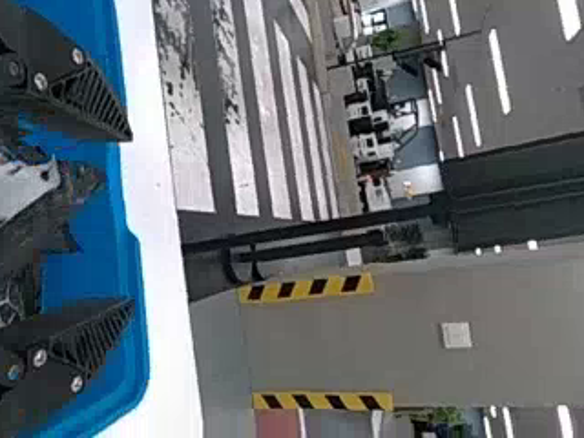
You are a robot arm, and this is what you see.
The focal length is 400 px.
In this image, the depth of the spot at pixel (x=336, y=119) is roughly 751.5 centimetres.
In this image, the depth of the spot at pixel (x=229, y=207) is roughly 248.0 centimetres.
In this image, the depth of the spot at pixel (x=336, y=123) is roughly 750.3 centimetres.
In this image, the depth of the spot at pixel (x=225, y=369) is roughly 209.3 centimetres.
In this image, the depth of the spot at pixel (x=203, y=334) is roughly 194.3 centimetres.
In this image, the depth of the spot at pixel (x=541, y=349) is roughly 195.1 centimetres.
